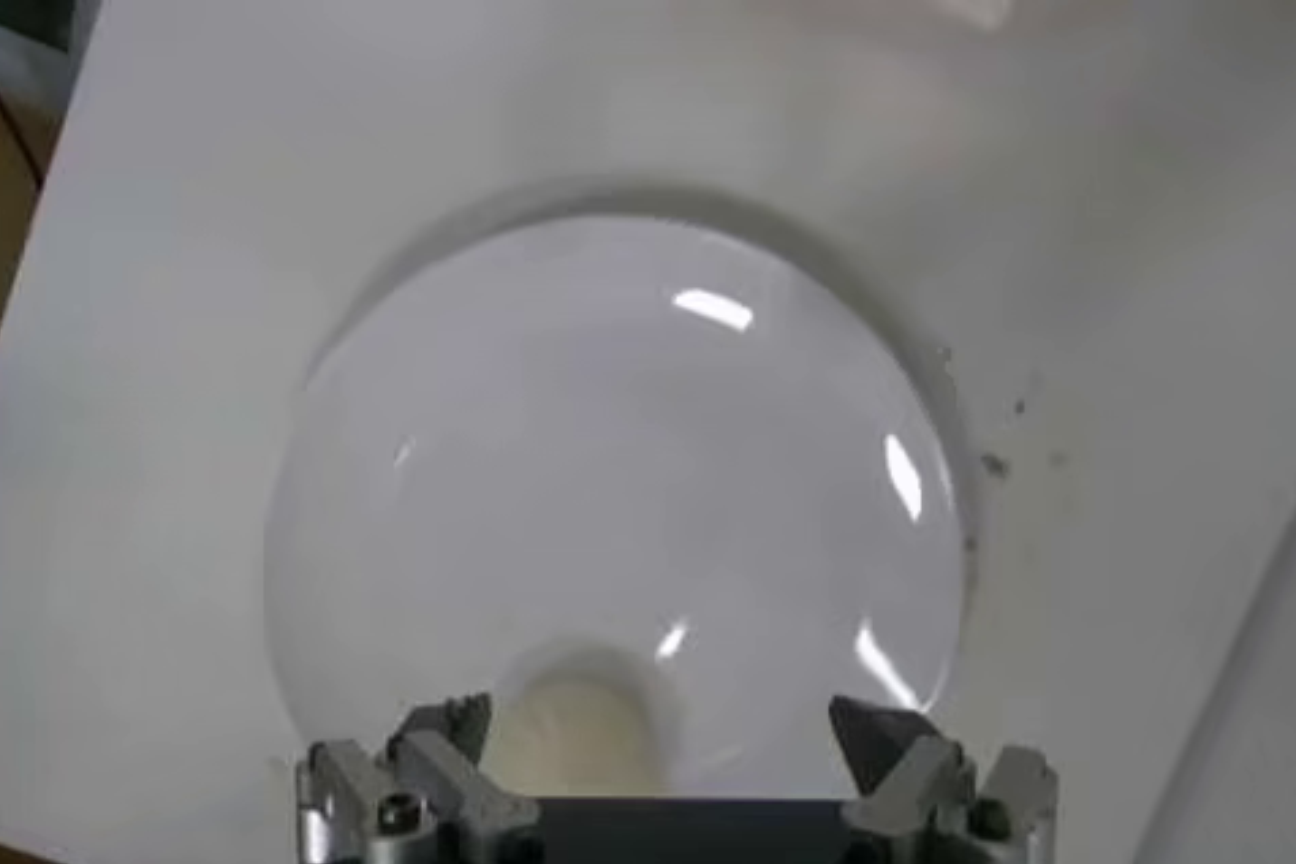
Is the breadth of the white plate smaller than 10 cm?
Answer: no
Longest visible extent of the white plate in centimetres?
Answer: 30.0
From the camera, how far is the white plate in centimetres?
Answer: 40.7
